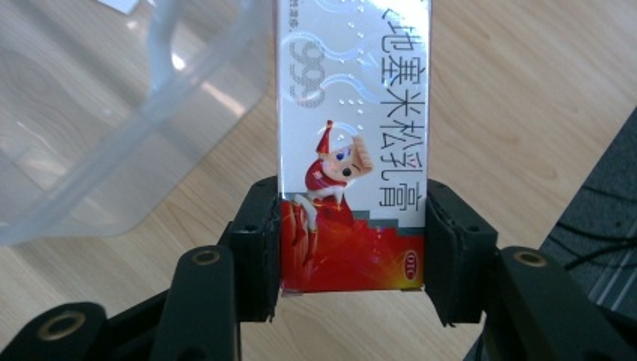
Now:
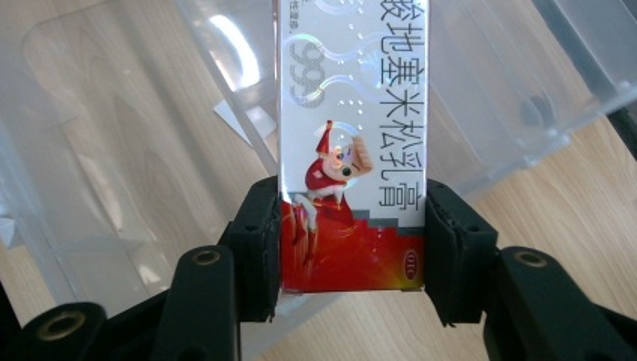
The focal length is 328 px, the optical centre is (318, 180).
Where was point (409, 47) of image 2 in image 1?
moved
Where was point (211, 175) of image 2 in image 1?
[88, 58]
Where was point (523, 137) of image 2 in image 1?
out of view
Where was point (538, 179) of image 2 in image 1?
out of view
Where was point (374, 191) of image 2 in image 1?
moved
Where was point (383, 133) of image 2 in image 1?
moved
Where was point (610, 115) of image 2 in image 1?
out of view
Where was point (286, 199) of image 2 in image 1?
moved
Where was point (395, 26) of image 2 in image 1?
moved
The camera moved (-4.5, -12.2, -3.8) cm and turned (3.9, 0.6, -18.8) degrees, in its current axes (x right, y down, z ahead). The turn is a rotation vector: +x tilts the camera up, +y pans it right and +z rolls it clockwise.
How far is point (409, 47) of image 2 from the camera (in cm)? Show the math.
Same point in image 1: it moved, so can't triangulate
Depth by eye ≈ 9.0 cm
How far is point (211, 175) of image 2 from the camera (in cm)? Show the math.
Same point in image 1: (88, 58)
Lens distortion: small
Corrected for the turn = (88, 58) rotated by (-3.9, -0.6, 18.8) degrees = (137, 16)
Parallax in y = 16 - 175 = -159 px
Pixels from centre = 16 - 180 = -164 px
Depth = (focal length × move down - pixels from centre × move ahead) / parallax = (328 × (-12.2) - (-164) × (-3.8)) / (-159) = (-4001.6 - 623.2) / (-159) = -4624.8 / (-159) = 29.1 cm
